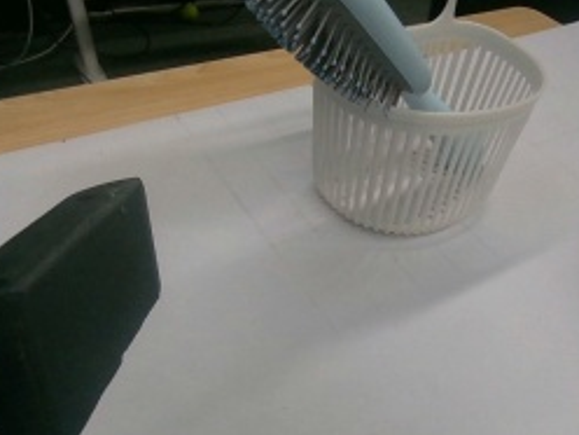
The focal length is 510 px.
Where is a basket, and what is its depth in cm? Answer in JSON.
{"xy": [407, 162], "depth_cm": 27.1}
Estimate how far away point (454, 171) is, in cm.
28.4
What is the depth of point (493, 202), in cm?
35.7
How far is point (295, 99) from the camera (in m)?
0.417
